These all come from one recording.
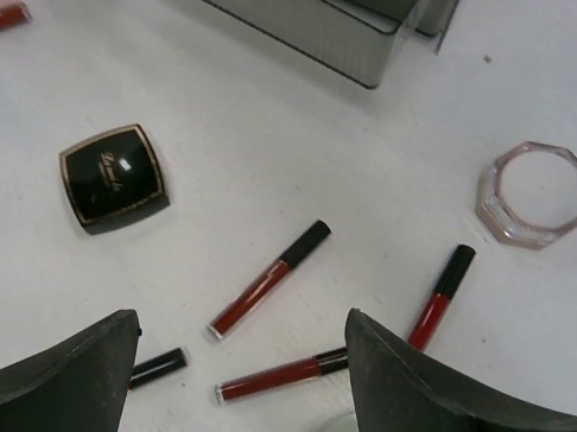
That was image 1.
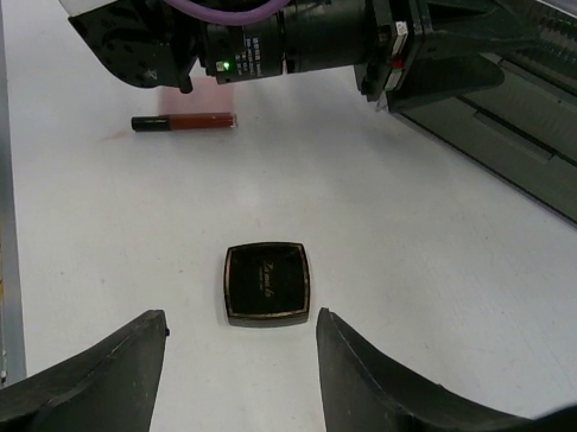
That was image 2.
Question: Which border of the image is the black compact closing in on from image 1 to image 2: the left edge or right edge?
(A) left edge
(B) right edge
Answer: (B) right edge

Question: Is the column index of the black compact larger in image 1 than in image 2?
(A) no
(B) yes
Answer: (A) no

